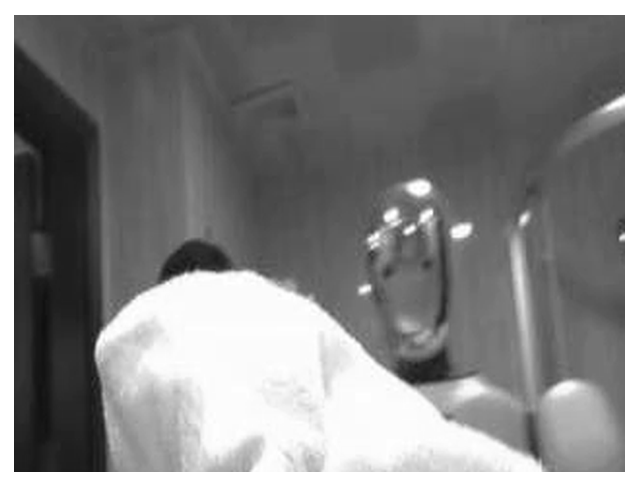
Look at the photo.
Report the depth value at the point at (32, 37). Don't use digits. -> one hundred sixty-four centimetres
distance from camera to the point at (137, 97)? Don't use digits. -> one hundred ninety-nine centimetres
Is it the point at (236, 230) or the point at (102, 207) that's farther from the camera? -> the point at (236, 230)
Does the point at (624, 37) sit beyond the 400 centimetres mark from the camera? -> nope
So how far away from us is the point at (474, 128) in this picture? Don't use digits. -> two hundred eighty-one centimetres
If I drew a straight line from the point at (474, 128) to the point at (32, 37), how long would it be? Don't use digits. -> one hundred eighty-three centimetres
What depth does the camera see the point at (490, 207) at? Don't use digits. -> two hundred seventy-six centimetres
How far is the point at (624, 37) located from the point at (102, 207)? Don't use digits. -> one hundred eighty-seven centimetres
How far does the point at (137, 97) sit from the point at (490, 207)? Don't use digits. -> one hundred fifty-one centimetres
